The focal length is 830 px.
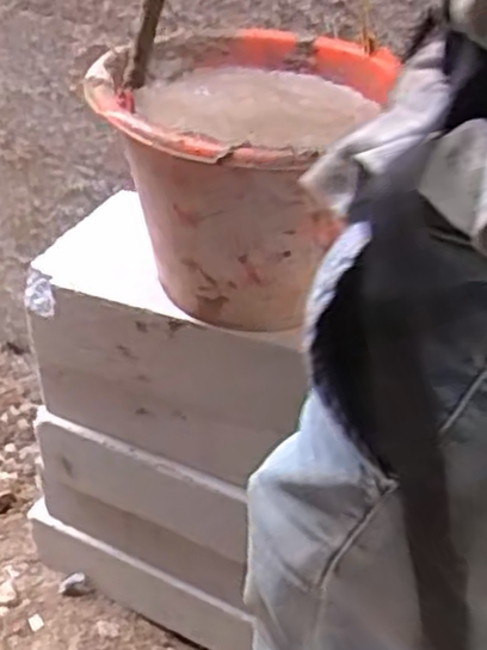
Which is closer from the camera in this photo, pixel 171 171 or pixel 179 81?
pixel 171 171

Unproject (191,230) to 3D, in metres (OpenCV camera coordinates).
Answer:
(-0.041, -0.076, 0.674)

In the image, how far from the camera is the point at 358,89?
2.391 feet

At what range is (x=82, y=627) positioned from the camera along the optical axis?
0.997 metres

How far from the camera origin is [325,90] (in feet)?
2.438

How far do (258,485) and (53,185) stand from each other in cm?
87.2

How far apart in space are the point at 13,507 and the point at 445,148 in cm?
102.7

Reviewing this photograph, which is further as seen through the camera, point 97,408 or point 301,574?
point 97,408

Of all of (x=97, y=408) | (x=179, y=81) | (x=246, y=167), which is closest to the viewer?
(x=246, y=167)

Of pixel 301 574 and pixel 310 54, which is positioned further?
pixel 310 54

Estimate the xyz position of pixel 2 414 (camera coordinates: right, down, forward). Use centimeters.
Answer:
(-38.0, 14.2, 133.9)

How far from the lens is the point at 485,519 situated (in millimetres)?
317

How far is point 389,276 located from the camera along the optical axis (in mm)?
280

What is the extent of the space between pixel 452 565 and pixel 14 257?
1.112 metres

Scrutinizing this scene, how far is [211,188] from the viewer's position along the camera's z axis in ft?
2.045

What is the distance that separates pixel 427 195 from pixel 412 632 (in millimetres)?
231

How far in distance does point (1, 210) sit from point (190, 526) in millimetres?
645

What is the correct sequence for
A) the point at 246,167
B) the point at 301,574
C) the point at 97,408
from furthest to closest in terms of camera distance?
1. the point at 97,408
2. the point at 246,167
3. the point at 301,574

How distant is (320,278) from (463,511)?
0.354ft

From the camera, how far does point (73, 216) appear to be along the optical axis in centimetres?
122.6

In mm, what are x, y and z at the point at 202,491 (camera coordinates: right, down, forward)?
(-41, 168, 839)

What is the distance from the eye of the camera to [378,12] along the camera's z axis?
842 mm

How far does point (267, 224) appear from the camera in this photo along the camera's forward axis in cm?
64.5
